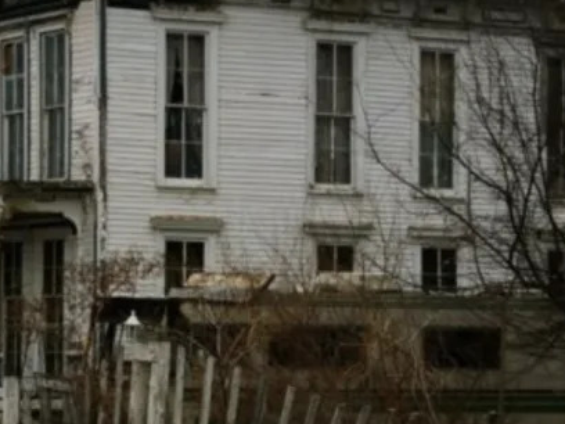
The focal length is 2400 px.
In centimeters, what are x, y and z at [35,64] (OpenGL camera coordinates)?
(-407, 243, -3934)

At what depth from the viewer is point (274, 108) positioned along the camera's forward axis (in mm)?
39787

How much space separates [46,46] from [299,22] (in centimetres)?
425

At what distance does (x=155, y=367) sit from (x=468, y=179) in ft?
44.8

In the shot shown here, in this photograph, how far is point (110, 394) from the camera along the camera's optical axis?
94.7 ft

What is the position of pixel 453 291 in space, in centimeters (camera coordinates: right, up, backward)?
(242, -113, -3411)

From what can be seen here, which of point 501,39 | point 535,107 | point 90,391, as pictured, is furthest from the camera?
point 501,39

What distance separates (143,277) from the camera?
38.1 metres

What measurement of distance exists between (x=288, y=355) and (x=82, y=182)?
355 inches

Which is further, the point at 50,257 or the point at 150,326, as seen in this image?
the point at 50,257

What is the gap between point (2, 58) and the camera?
40105mm

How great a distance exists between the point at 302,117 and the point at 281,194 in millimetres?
1351

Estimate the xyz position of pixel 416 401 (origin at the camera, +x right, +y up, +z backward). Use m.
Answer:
(1.63, -2.31, -29.47)

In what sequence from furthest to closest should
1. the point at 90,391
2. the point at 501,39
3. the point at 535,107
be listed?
the point at 501,39, the point at 535,107, the point at 90,391

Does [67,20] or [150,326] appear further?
[67,20]

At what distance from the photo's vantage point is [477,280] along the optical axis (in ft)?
119

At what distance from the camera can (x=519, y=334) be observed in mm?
32112

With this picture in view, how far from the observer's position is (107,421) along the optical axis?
1138 inches

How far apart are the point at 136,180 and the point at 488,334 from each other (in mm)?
8397

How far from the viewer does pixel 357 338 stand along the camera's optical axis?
30.4 meters

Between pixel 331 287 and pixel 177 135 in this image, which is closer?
pixel 331 287

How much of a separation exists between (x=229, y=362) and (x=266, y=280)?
2.72 metres

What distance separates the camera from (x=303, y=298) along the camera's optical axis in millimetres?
30484
